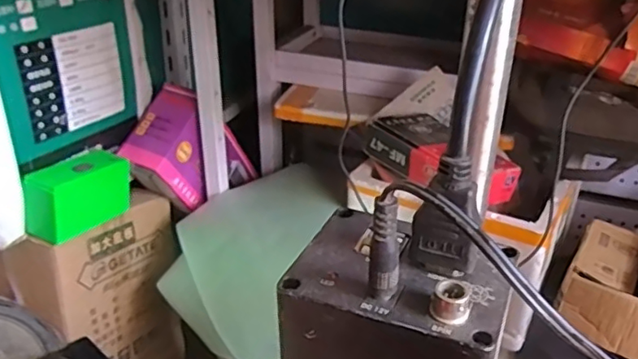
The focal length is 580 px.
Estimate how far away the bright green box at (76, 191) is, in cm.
93.4
